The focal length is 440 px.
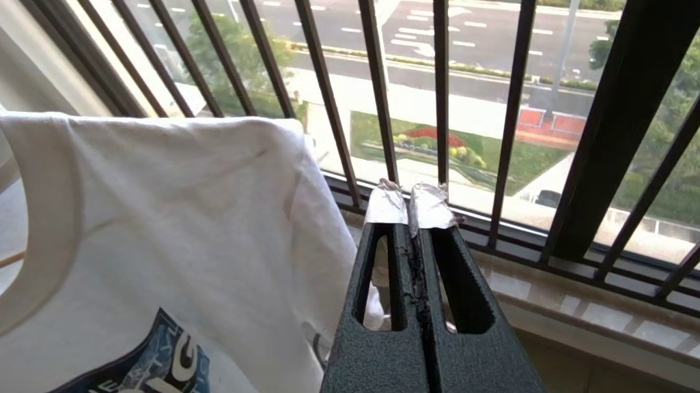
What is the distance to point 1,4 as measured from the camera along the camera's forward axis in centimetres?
109.2

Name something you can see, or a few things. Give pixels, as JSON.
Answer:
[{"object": "garment", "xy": [169, 226]}]

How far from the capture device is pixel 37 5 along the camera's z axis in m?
1.128

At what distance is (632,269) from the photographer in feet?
3.268

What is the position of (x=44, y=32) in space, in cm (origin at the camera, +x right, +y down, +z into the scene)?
(-78.8, -42.4, 118.4)

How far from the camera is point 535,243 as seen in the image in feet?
3.544

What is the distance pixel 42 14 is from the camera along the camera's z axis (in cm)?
114.7

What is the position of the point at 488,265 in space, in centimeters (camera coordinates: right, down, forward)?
(37.0, 18.3, 115.6)

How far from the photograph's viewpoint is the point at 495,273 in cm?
114.0

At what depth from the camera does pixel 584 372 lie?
1235 millimetres

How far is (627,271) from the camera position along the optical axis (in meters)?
0.994
